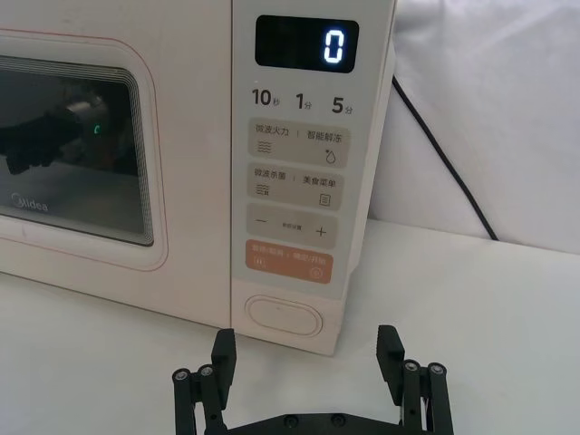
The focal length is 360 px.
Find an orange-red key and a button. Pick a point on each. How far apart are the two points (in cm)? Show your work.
Orange-red key: at (288, 261), depth ≈ 23.1 cm
Button: at (285, 315), depth ≈ 25.1 cm
Offset across the image ≈ 4.1 cm
Depth offset = 25.1 - 23.1 = 2.0 cm
Total distance = sqrt(offset across the image^2 + depth offset^2) = sqrt(4.1^2 + 2.0^2) = 4.6 cm
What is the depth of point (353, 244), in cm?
22.5
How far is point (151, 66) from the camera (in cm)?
20.3
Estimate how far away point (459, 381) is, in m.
0.264
